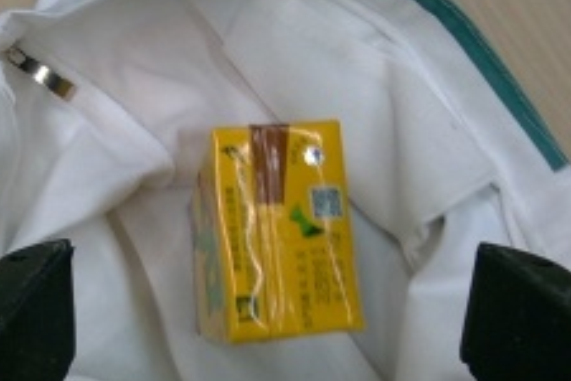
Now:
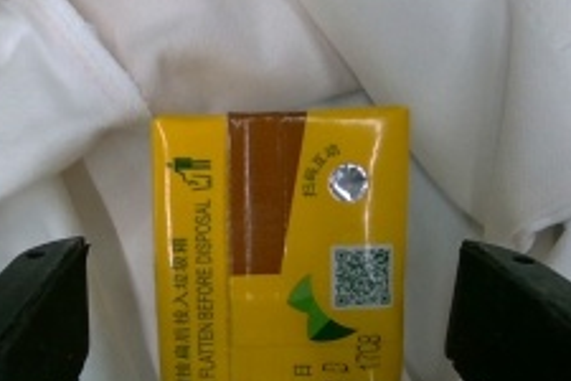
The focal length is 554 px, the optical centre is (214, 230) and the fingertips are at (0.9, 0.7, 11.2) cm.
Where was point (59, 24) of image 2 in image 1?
[108, 114]
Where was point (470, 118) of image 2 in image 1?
[379, 164]
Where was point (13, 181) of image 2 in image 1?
[86, 211]
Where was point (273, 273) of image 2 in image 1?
[280, 202]
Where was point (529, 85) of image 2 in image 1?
[409, 137]
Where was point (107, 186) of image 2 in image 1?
[134, 229]
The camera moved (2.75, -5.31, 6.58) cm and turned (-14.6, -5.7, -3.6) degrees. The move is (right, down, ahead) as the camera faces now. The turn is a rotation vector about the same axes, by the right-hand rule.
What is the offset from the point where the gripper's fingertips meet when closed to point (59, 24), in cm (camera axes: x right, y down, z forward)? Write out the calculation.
Same point in image 1: (108, 114)
Lens distortion: small
Without the rotation = (108, 114) rotated by (14.6, 5.7, 3.6) degrees = (170, -48)
Shift in x = 170 - 59 = 111 px
Pixels from centre = 170 - 214 = -44 px
Depth = (focal length · move right - pixels from centre · move ahead) / shift = (554 · 2.75 - (-44) · 6.58) / 111 = (1523.5 - (-289.52)) / 111 = 1813.02 / 111 = 16.3 cm
Right of the camera = (x - centre x) · depth / focal length = (59 - 214) · 16.3 / 554 = -4.6 cm
Down from the camera = (y - centre y) · depth / focal length = (24 - 230) · 16.3 / 554 = -6.1 cm
From the fingertips = (right, down, depth) - fingertips = (-4.6, -6.1, 16.3) - (0.9, 0.7, 11.2) = (-5.5, -6.8, 5.1) cm
Is that point where the fingertips would close? no
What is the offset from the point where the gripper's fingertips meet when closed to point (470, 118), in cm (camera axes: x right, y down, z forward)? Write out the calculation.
Same point in image 1: (379, 164)
Lens distortion: small
Without the rotation = (379, 164) rotated by (14.6, 5.7, 3.6) degrees = (463, 21)
Shift in y = 21 - 118 = -97 px
Pixels from centre = 21 - 230 = -209 px
Depth = (focal length · move down - pixels from centre · move ahead) / shift = (554 · (-5.31) - (-209) · 6.58) / (-97) = (-2941.74 - (-1375.22)) / (-97) = -1566.52 / (-97) = 16.1 cm
Right of the camera = (x - centre x) · depth / focal length = (470 - 214) · 16.1 / 554 = 7.4 cm
Down from the camera = (y - centre y) · depth / focal length = (118 - 230) · 16.1 / 554 = -3.3 cm
From the fingertips = (right, down, depth) - fingertips = (7.4, -3.3, 16.1) - (0.9, 0.7, 11.2) = (6.5, -4.0, 4.9) cm
Is that point where the fingertips would close? no
